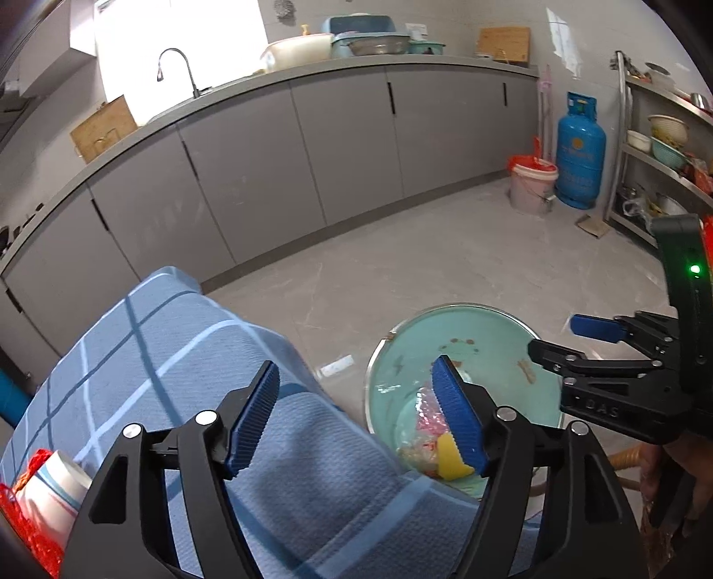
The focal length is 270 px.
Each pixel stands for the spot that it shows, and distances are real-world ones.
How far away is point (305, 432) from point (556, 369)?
0.529ft

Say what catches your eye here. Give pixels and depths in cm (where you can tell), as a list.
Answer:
- blue checked cloth (187,356): 20.6 cm
- blue gas cylinder (579,156)
- round mint-green bin (481,339): 33.1 cm
- pale tiled floor (446,258): 100.4 cm
- long grey cabinet run (339,147): 98.9 cm

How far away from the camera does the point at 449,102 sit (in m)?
1.03

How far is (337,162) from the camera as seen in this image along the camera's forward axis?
1024 mm

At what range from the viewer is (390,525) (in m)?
0.10

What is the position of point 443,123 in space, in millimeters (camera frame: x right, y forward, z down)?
(432, 1089, -813)

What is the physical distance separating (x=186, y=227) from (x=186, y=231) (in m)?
0.02

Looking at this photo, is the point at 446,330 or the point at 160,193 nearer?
the point at 446,330

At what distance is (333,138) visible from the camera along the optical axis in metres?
0.96

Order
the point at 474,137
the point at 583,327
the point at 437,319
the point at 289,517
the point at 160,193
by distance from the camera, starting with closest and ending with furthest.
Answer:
the point at 289,517, the point at 583,327, the point at 437,319, the point at 160,193, the point at 474,137

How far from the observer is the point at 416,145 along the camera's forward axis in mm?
1113

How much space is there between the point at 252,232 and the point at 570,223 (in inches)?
59.49

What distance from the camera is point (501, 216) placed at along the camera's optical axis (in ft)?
3.81

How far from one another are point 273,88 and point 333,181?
0.46 meters

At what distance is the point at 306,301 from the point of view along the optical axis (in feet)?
3.20

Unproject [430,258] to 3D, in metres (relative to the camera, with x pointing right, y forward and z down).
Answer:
(0.297, 1.026, -0.131)

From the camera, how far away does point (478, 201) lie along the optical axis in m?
1.29

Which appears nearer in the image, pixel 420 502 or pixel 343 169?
pixel 420 502
